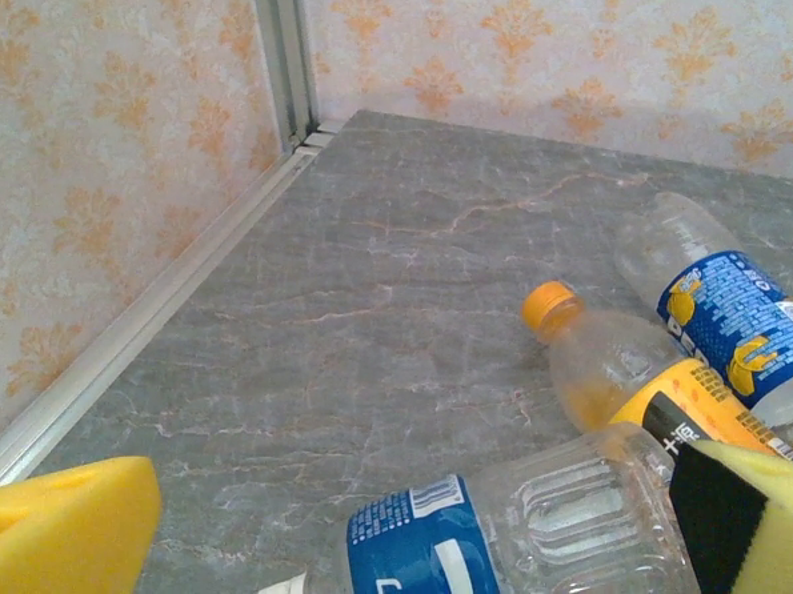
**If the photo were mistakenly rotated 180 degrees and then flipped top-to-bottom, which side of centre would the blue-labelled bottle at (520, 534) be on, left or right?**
Left

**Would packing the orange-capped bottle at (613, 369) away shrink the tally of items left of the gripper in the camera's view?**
No

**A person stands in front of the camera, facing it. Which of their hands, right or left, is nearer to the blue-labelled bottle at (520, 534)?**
Left

